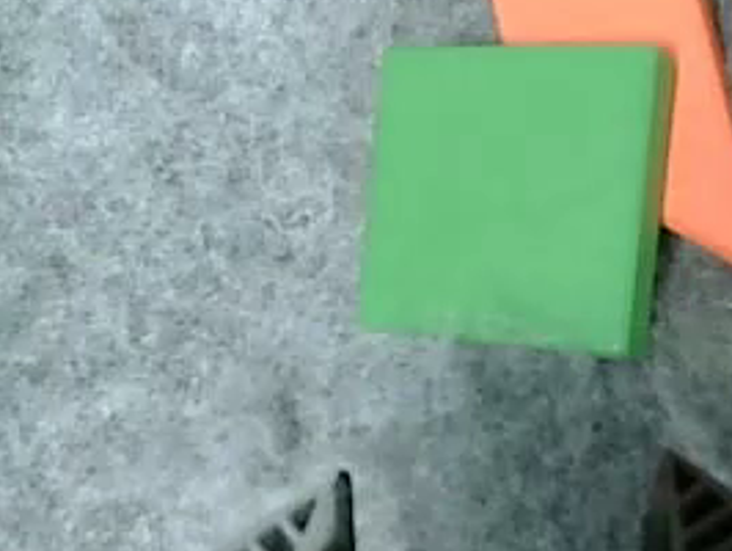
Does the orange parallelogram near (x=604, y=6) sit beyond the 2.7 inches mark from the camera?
Yes
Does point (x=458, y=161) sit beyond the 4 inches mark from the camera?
Yes
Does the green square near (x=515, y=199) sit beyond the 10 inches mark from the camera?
No
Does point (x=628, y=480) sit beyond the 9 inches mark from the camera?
No
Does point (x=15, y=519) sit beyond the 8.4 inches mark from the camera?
No
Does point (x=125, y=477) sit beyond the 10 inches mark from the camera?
No
